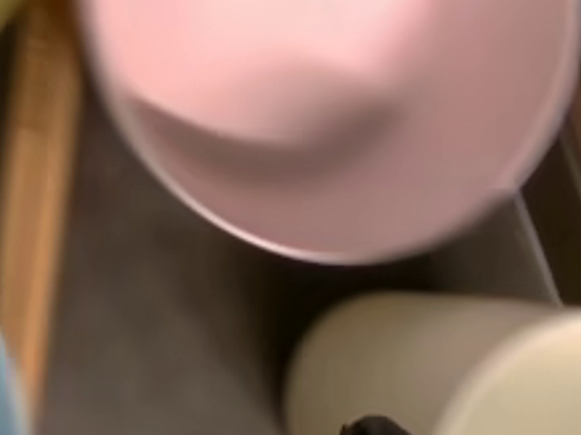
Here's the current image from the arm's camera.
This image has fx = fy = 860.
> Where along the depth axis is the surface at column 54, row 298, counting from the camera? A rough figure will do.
8 in
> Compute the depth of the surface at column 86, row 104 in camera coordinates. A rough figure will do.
8 in
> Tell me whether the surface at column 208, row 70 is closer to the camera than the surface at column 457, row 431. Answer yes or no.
No
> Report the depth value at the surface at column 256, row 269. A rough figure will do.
9 in
